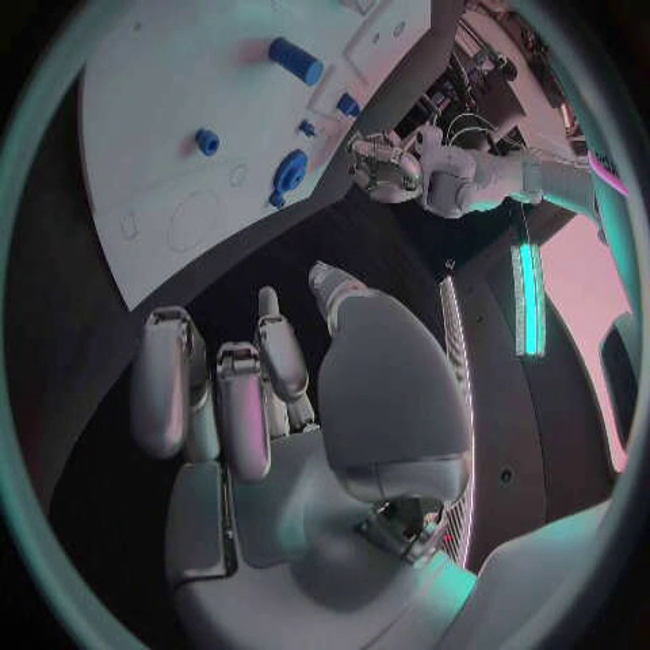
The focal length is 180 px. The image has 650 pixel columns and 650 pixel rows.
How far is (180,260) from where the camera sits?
0.561ft

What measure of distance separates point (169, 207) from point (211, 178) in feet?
0.152

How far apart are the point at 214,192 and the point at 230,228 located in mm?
73

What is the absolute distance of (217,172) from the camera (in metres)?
0.136

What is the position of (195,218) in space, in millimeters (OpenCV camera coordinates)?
(-129, -89, 152)

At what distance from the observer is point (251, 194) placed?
0.209 m

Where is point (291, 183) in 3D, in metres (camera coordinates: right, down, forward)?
(-0.041, -0.167, 0.237)

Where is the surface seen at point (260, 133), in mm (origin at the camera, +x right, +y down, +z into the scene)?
(-60, -155, 140)

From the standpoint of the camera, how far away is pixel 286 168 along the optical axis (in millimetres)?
212

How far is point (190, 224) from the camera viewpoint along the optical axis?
0.150m

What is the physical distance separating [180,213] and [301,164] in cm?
17.6

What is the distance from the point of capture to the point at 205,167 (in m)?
0.118

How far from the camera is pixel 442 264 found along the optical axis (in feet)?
7.637

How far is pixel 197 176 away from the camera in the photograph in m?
0.118

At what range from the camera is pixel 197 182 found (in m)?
0.122
